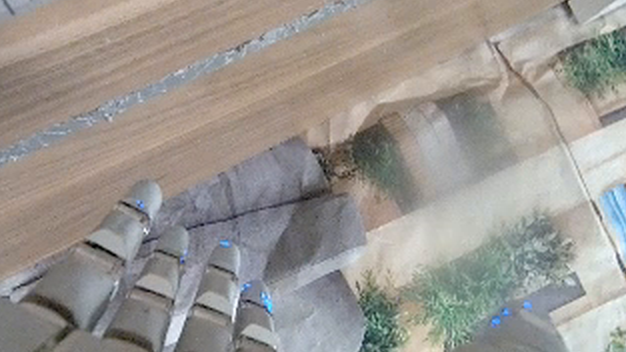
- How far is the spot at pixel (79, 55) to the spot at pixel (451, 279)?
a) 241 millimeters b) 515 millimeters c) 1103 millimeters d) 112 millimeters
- b)
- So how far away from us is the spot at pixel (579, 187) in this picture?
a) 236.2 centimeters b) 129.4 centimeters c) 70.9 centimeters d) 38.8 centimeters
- c)
